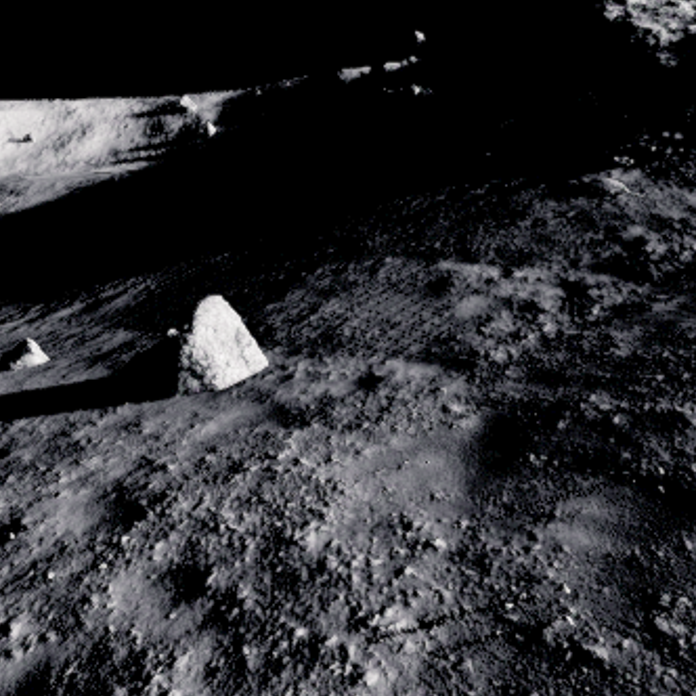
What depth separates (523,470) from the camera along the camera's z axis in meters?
4.87

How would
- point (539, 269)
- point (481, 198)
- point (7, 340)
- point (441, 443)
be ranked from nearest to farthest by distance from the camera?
point (441, 443) → point (539, 269) → point (7, 340) → point (481, 198)

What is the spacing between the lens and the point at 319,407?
699 centimetres

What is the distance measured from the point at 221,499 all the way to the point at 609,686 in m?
3.19

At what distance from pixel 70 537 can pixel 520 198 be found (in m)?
13.1

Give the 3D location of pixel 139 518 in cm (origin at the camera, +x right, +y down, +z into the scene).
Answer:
(-161, 133, 499)

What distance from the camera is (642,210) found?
12.9 metres

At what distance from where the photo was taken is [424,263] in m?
12.7

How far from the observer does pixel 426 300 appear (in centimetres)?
1045

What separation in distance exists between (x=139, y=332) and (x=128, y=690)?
11061 mm

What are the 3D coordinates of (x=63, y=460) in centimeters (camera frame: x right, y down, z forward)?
(-288, 115, 661)

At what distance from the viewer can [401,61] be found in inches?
1319

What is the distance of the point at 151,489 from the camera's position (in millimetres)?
5526

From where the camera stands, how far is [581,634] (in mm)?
3078

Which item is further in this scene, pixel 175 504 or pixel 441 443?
pixel 441 443

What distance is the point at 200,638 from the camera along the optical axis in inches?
137

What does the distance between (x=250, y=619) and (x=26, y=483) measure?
3564 millimetres

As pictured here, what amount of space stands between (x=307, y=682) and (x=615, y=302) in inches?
293

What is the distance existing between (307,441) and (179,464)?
1.19 metres

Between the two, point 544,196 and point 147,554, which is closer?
point 147,554

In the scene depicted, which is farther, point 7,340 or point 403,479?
point 7,340

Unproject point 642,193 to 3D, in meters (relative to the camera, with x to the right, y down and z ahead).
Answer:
(5.76, -2.90, 13.92)

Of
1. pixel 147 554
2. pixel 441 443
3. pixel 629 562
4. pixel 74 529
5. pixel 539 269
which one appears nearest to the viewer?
pixel 629 562
